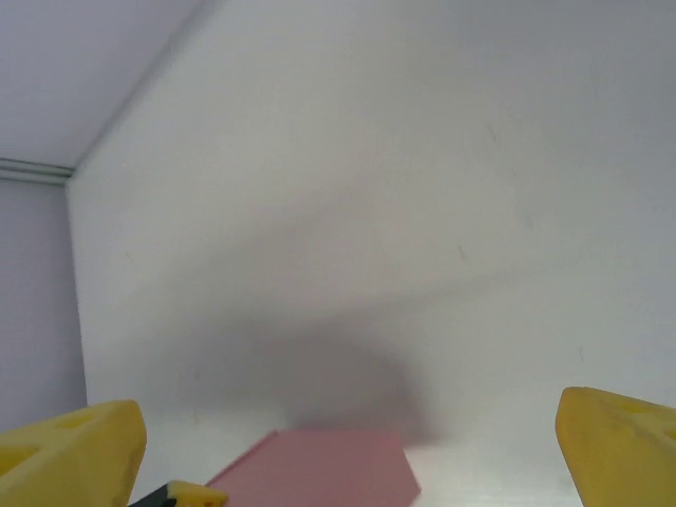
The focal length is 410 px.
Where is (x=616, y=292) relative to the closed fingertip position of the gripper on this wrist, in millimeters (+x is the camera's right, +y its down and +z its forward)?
(131, -17, 102)

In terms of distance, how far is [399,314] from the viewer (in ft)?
0.908

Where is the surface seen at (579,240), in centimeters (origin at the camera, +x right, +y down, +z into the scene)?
(12.0, -0.6, 20.6)

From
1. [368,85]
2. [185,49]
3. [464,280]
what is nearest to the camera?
[464,280]

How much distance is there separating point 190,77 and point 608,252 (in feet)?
1.410

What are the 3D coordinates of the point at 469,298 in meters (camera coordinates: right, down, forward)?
(0.077, 0.027, 0.244)

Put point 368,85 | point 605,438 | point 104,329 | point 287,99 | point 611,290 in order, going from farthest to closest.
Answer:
point 104,329
point 287,99
point 368,85
point 611,290
point 605,438

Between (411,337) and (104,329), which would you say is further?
(104,329)

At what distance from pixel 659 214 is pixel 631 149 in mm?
33

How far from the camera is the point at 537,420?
0.723 feet

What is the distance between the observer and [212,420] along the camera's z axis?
431 millimetres

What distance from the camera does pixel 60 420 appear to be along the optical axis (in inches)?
3.19

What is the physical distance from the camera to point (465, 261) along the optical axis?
246mm

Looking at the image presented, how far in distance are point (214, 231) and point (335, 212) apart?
0.540ft

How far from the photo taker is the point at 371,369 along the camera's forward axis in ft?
0.962

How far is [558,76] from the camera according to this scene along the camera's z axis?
0.690 feet

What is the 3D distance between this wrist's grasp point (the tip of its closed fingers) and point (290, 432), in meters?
0.269

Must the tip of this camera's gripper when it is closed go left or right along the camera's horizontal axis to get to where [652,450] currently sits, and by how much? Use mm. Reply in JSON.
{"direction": "right", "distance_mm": 50}

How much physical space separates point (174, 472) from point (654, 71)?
22.47 inches

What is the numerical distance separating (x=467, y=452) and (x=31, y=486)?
237 millimetres

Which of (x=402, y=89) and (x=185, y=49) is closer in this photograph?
(x=402, y=89)

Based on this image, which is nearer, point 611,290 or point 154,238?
point 611,290

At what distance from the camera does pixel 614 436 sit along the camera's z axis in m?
0.075

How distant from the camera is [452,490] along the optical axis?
9.98 inches

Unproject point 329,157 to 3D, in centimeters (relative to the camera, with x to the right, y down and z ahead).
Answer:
(-0.9, -7.3, 31.6)

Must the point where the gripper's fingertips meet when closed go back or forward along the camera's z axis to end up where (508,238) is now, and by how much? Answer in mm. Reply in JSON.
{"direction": "forward", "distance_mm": 135}

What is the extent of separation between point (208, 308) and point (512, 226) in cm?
31.8
